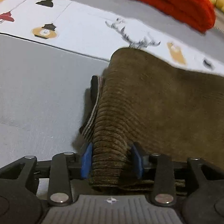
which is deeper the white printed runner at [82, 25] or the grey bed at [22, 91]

The white printed runner

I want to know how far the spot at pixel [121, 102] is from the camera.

Approx. 17.0 centimetres

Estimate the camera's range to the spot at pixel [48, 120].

Approx. 24.2 centimetres

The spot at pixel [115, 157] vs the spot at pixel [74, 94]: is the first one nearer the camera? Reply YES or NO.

YES

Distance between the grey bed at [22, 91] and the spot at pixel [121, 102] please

Approx. 17.0 centimetres

